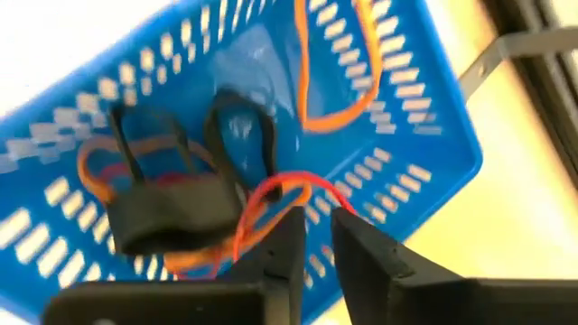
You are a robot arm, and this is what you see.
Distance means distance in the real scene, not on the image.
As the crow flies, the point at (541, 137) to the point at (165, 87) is 26.3 cm.
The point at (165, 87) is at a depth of 12.4 cm.
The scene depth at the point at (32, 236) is 9.0 cm.
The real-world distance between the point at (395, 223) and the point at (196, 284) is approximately 10.6 cm.
